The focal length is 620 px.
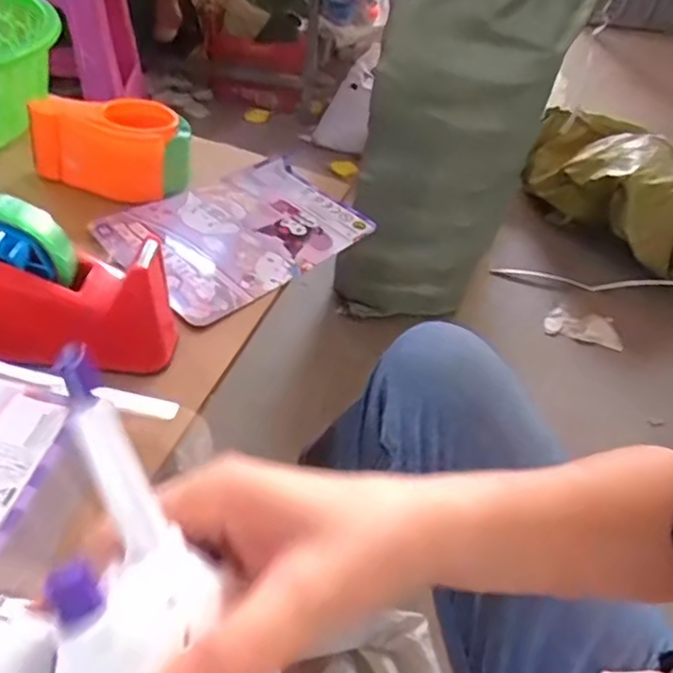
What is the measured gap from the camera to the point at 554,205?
1.442 metres

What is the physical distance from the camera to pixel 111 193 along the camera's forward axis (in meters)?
0.630

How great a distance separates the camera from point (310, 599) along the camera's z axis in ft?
0.593

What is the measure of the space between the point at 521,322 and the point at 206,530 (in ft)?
3.963

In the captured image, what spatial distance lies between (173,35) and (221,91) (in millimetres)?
199

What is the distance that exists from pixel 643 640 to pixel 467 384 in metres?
0.214

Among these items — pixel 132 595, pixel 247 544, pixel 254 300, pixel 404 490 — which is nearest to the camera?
pixel 132 595

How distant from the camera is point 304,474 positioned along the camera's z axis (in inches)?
8.81

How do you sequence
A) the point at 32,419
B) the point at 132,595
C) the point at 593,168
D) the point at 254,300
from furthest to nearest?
the point at 593,168 > the point at 254,300 > the point at 32,419 > the point at 132,595

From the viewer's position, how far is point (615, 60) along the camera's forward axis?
2.030m

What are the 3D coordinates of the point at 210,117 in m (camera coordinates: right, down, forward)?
(-0.362, -0.629, 1.752)

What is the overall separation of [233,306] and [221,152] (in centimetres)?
26.4

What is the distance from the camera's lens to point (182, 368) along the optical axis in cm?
49.0

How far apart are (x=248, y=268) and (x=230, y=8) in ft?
4.742

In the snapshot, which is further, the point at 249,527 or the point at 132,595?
the point at 249,527

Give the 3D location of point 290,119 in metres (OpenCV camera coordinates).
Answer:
(-0.132, -0.625, 1.759)

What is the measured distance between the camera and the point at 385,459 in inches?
21.26

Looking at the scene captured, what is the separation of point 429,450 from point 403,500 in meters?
0.263

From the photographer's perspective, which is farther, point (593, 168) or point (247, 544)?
point (593, 168)

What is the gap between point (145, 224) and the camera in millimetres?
603

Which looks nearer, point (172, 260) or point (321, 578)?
point (321, 578)

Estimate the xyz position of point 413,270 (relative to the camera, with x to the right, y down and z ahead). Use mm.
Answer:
(135, -116, 1086)

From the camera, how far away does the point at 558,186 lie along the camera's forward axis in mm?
1405
